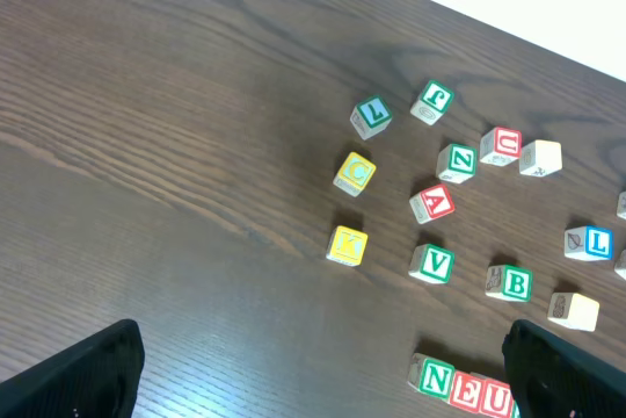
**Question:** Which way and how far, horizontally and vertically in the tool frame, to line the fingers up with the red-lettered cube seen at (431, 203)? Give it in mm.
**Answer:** 110 mm right, 87 mm down

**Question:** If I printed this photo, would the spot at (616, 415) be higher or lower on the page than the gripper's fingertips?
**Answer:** Lower

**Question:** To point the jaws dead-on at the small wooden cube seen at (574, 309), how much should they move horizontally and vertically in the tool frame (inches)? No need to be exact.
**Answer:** 10 in right, 7 in down

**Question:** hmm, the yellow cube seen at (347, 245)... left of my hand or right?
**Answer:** Right

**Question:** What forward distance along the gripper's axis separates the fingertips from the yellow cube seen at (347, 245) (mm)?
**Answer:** 231 mm

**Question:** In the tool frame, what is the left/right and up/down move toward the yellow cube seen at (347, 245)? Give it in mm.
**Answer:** 25 mm right, 113 mm down

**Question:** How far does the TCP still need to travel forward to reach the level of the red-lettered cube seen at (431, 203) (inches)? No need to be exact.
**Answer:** 10 in

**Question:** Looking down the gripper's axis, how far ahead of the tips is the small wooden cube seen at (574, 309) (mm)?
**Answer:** 217 mm

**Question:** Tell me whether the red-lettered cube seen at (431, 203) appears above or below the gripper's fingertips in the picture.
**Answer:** Above

